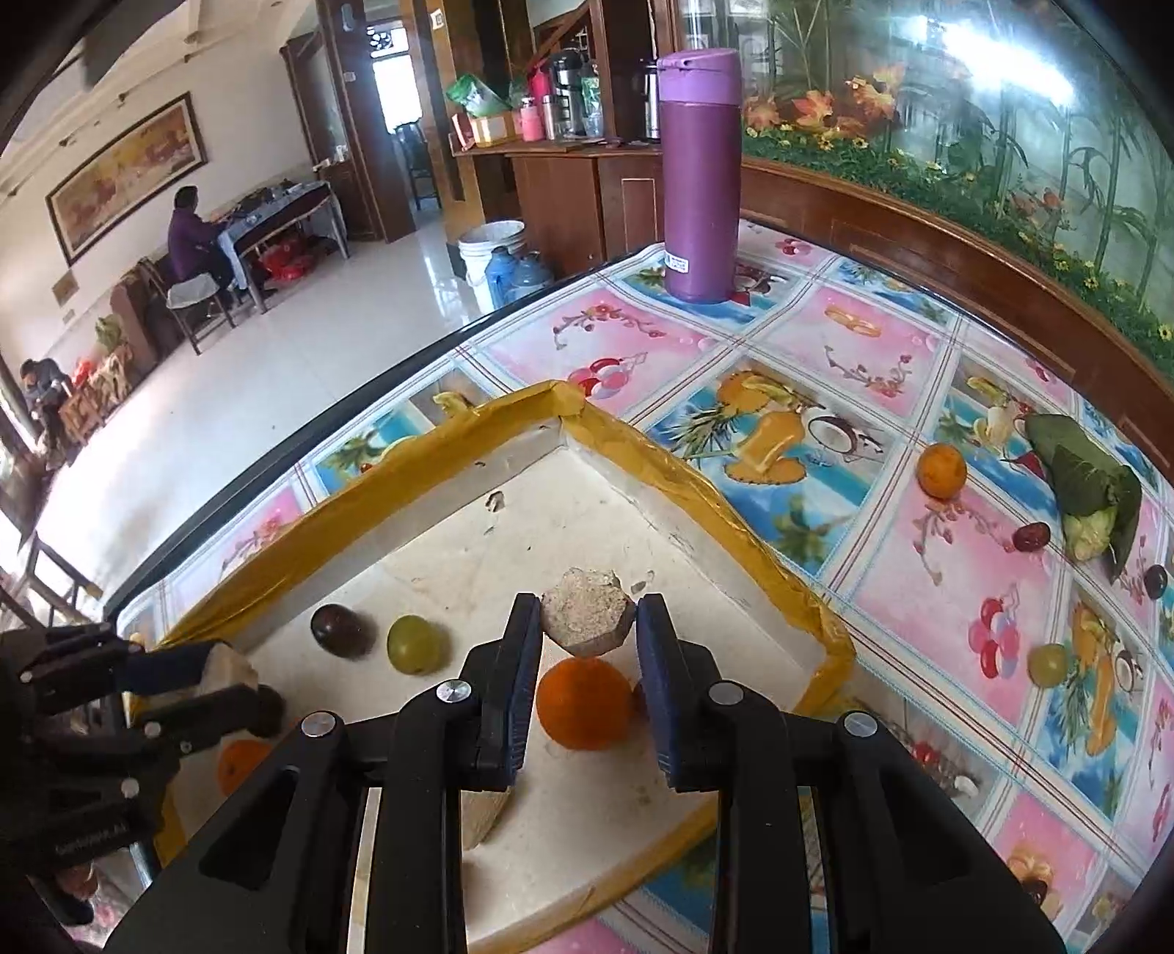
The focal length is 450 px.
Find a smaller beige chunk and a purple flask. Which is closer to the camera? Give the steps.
Smaller beige chunk: at (587, 613), depth ≈ 11.3 cm
Purple flask: at (700, 175), depth ≈ 27.0 cm
Comparison: 11.3 < 27.0
Answer: smaller beige chunk
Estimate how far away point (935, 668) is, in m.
0.15
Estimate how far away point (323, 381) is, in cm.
178.4
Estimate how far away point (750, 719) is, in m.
0.07
